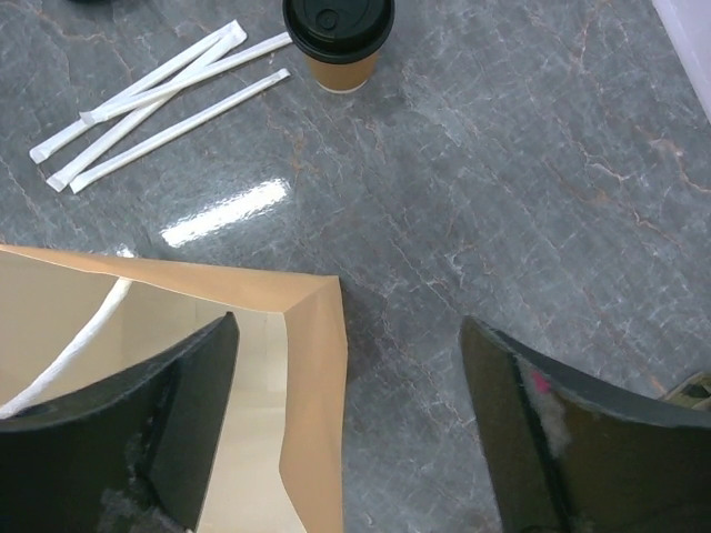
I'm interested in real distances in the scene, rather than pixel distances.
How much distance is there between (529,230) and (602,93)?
0.161 metres

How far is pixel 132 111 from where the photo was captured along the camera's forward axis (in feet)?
1.400

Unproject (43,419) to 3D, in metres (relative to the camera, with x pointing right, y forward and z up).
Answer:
(-0.050, 0.069, -0.024)

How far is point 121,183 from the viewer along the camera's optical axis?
1.394 ft

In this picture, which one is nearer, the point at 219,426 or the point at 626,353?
the point at 219,426

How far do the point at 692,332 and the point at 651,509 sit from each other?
1.548ft

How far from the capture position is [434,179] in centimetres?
43.0

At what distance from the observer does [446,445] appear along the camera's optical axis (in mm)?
417

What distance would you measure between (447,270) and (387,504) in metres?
0.232

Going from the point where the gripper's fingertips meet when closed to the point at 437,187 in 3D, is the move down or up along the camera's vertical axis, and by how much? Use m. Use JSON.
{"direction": "up", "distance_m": 0.100}

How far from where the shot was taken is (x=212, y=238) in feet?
1.390

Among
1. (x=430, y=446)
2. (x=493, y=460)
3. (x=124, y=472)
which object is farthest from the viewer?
(x=430, y=446)

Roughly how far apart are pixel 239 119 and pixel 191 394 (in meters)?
0.376

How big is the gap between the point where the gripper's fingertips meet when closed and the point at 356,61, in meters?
0.273

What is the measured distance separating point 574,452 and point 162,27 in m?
0.508

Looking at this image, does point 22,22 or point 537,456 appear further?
point 22,22

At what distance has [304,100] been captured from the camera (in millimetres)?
432

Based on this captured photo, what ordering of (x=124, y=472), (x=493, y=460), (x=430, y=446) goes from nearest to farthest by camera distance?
1. (x=124, y=472)
2. (x=493, y=460)
3. (x=430, y=446)

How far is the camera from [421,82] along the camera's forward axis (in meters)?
0.435

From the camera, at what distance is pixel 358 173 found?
1.408 ft

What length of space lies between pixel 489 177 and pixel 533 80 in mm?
111

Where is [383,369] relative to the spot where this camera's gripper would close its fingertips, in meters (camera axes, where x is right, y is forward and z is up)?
(0.031, 0.271, -0.077)

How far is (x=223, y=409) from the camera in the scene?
13.7 cm

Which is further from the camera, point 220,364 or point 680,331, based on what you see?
point 680,331

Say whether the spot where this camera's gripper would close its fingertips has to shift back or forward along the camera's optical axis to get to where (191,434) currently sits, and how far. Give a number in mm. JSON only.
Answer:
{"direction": "back", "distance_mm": 41}

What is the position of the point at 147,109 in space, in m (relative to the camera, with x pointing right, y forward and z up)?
(-0.203, 0.425, 0.156)

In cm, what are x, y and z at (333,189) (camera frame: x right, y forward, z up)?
(-1.9, 42.8, 7.7)
